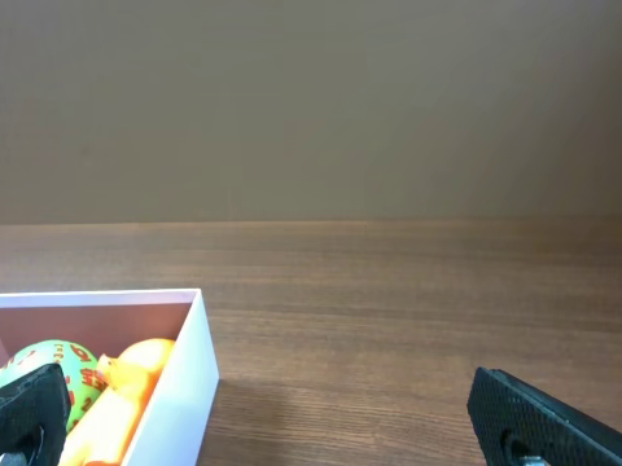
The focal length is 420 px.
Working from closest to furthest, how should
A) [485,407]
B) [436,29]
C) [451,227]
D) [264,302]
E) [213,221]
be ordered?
[485,407]
[264,302]
[436,29]
[451,227]
[213,221]

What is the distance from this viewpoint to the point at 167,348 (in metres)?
0.309

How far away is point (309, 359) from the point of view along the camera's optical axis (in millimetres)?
374

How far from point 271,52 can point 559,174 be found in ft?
1.364

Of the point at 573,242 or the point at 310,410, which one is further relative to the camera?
the point at 573,242

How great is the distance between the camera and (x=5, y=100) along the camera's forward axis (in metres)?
0.610

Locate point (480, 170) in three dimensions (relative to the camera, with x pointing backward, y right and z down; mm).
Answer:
(-593, 230, -86)

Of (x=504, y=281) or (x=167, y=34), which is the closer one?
(x=504, y=281)

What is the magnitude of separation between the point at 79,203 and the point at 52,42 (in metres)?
0.253

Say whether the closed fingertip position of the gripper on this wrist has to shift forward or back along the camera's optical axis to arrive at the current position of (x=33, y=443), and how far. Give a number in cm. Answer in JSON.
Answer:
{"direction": "back", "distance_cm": 1.7}

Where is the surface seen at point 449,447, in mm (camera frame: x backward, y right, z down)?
(-291, 93, 145)

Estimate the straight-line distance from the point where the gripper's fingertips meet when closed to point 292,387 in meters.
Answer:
0.265

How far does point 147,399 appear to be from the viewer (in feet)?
0.826

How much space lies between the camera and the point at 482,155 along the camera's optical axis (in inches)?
22.95

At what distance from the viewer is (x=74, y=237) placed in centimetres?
64.4

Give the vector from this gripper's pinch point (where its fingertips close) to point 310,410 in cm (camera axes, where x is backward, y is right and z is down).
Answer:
(-22.7, 0.6, 10.2)

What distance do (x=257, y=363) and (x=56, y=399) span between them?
11.69 inches

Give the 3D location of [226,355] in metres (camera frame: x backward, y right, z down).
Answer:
(-0.381, -0.078, 0.112)

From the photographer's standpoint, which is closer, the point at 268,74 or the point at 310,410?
the point at 310,410

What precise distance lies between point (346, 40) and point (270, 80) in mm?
111

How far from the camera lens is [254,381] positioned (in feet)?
1.154

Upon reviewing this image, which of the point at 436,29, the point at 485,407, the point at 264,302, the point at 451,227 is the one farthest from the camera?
the point at 451,227

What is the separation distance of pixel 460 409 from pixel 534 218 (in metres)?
0.382

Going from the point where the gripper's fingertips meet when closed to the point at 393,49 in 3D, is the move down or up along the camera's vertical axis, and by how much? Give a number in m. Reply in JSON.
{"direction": "up", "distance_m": 0.263}

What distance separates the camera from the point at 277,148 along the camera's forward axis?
605 mm

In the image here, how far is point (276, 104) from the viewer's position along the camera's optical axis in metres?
0.577

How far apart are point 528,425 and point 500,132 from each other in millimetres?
555
